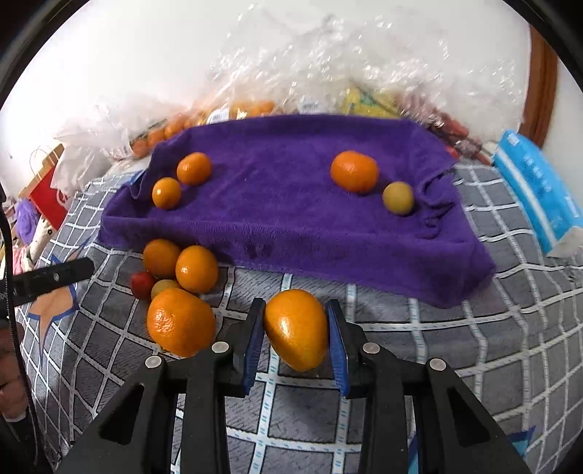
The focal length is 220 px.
Question: Say the depth of the point at [412, 424]. [inches] Just the number.
Answer: 3.2

Question: The point at [247, 73] — depth? [inches] Just the number.
Answer: 11.2

Question: Which one is closer to the lens, the point at [246, 123] or the point at [203, 234], in this image?
Answer: point at [203, 234]

